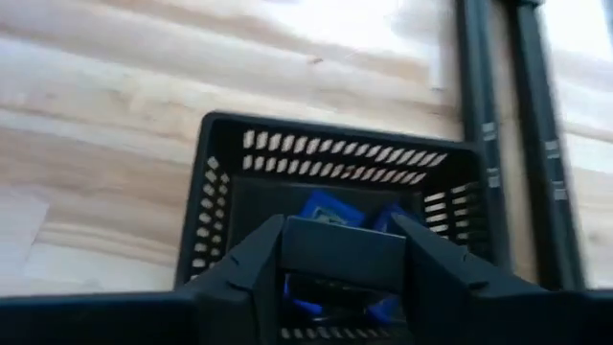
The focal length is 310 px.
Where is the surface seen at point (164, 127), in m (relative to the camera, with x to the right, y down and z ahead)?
(-0.095, -0.028, 0.196)

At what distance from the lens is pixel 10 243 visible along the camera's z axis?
160 millimetres

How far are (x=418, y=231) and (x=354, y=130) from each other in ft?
0.266

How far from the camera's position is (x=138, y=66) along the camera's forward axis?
205mm

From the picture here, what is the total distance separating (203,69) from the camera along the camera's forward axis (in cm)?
21.4

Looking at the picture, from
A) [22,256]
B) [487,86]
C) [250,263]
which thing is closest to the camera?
[250,263]

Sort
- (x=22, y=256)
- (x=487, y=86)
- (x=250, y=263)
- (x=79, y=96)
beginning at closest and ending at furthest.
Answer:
(x=250, y=263) → (x=22, y=256) → (x=79, y=96) → (x=487, y=86)

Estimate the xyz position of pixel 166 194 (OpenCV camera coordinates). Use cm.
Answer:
(-8.7, 1.3, 18.4)

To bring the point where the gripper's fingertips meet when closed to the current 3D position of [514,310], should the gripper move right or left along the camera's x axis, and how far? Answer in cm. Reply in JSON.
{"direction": "right", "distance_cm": 2.2}

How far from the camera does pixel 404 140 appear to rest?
6.49 inches

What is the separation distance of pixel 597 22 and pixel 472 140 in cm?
23.8

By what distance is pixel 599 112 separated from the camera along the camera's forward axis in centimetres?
27.8

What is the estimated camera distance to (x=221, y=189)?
168 millimetres

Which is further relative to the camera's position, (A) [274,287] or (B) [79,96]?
(B) [79,96]

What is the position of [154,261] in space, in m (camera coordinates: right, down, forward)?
(-0.088, 0.050, 0.171)

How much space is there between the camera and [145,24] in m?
0.216

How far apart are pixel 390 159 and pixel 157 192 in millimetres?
138

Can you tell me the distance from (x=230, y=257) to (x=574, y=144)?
30.9 cm

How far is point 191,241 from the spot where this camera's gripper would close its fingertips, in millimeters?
65

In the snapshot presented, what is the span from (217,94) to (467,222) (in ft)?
0.578

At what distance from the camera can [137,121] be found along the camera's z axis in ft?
0.635

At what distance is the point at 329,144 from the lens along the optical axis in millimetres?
166

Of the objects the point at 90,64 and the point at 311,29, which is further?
the point at 311,29

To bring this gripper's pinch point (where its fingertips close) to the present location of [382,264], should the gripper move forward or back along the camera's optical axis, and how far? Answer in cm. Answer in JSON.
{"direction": "back", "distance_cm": 2.4}

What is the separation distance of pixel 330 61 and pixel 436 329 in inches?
8.07

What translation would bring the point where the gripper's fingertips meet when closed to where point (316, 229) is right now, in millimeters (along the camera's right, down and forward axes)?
(-9, -2, -18)

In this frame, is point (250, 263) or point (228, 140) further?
point (228, 140)
